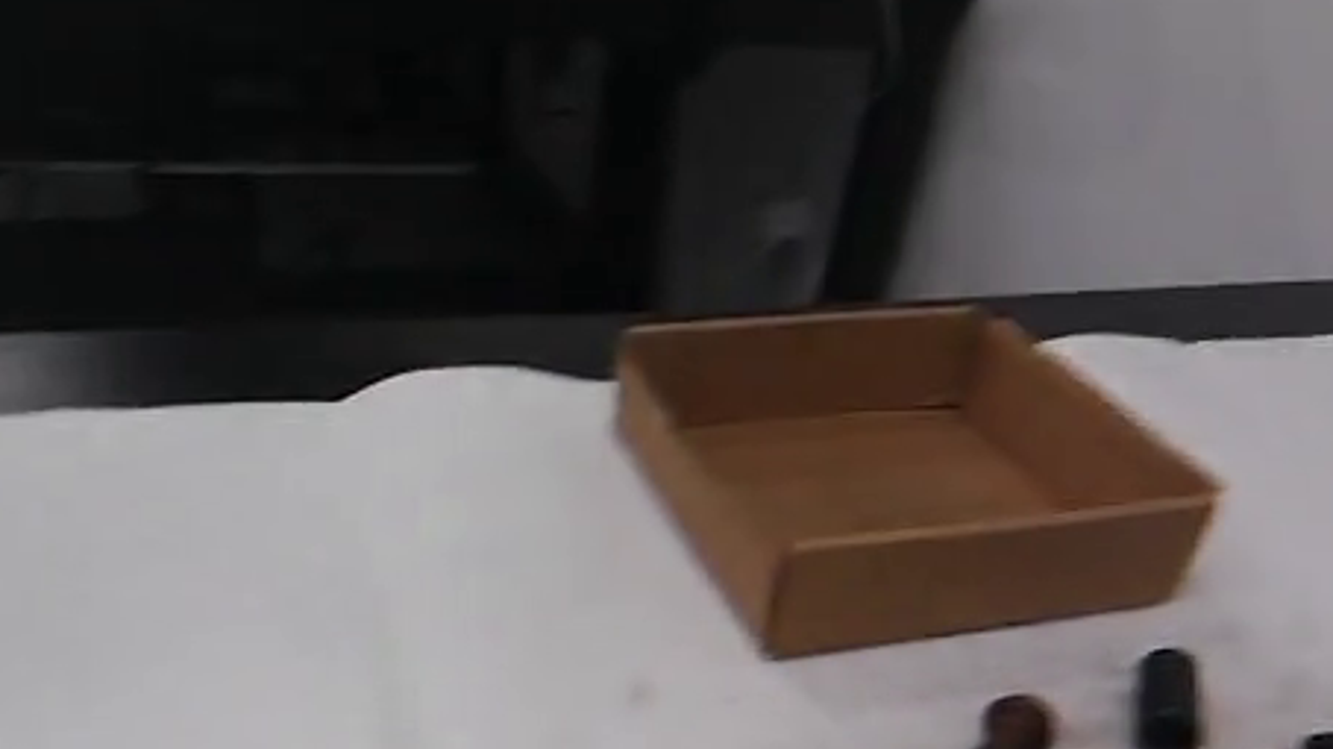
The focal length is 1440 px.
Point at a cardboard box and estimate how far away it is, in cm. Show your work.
Location: (879, 474)
Edges: (665, 496), (1176, 450)
Apparent span = √((1176 - 665)² + (496 - 450)²) = 513 px
Physical span ≈ 17.3 cm
Depth = focal length × physical span / apparent span = 1440 × 17.3 / 513 = 48.6 cm
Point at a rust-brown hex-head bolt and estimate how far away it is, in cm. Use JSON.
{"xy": [1017, 726], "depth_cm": 39.4}
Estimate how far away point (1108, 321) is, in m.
0.667
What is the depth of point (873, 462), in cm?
52.2
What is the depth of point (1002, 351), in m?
0.561
